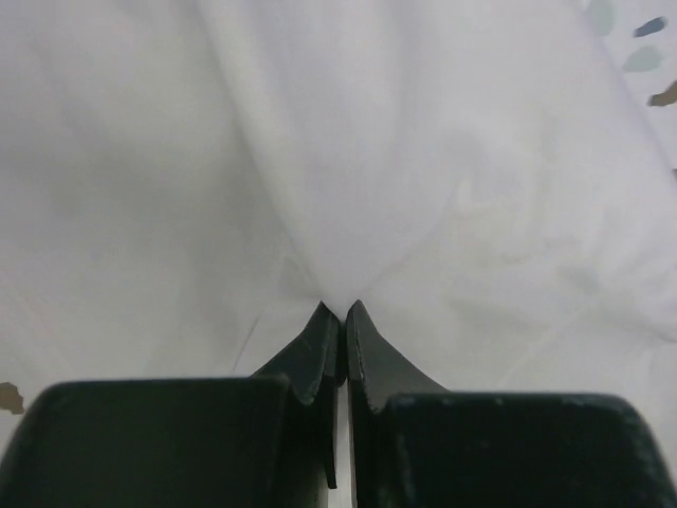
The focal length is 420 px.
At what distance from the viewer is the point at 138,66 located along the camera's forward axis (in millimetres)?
174

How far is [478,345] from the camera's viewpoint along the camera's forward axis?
222 millimetres

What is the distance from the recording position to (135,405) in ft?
0.107

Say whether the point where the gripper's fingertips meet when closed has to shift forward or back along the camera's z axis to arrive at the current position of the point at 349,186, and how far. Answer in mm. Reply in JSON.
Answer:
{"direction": "forward", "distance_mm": 45}

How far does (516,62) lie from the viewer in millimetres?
192

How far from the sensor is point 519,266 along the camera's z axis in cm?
21.3

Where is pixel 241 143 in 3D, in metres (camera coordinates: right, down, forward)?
(-0.047, -0.052, 0.186)

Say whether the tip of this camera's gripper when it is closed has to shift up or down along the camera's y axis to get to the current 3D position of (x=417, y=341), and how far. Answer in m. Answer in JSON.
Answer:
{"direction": "down", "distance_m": 0.024}

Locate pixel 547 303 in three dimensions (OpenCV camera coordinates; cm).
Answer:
(10.6, 2.3, 22.0)

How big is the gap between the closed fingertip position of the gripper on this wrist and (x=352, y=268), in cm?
5.4

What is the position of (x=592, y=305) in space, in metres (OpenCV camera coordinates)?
(0.132, 0.024, 0.222)

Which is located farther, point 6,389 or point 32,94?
point 6,389

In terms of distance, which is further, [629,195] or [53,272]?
[629,195]

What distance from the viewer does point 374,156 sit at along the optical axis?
0.193 metres

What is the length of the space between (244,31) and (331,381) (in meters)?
0.158

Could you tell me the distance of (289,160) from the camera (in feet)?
0.620

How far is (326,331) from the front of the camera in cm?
11.0

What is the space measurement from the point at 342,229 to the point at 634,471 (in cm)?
17.3

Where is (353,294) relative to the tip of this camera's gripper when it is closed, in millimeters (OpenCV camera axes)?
(5, -1, 55)

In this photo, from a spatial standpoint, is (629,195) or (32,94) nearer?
(32,94)

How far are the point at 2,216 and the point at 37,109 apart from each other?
5.0cm

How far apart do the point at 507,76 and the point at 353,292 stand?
12.5cm

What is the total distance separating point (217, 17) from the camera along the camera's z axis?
0.570ft

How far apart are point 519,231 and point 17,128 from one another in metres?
0.233

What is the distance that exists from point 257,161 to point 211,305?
0.072m
